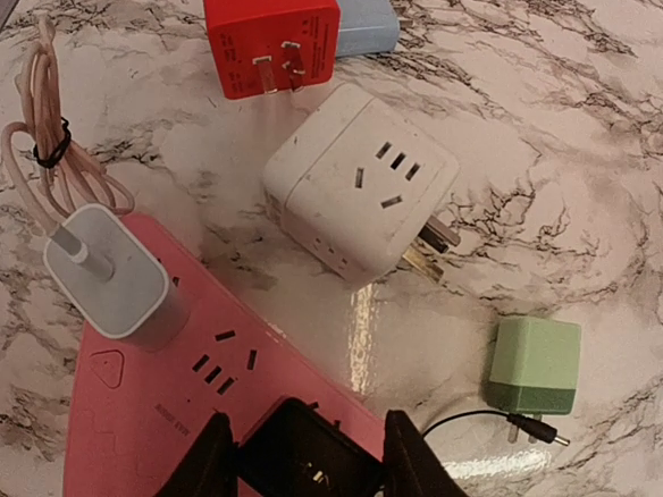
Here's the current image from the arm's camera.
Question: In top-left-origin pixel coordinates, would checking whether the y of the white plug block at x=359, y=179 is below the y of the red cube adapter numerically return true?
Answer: No

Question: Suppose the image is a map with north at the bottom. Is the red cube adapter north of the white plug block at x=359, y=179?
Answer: No

